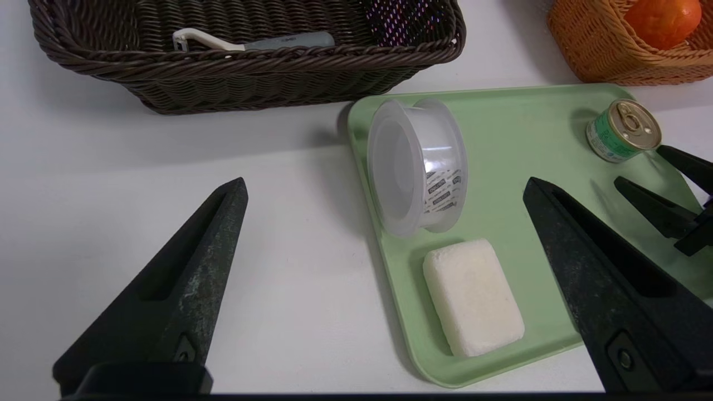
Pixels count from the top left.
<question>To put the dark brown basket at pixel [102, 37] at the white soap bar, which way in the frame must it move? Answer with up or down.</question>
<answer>down</answer>
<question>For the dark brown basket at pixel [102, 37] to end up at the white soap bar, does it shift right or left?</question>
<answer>right</answer>
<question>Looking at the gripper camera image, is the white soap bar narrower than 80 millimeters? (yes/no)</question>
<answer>yes</answer>
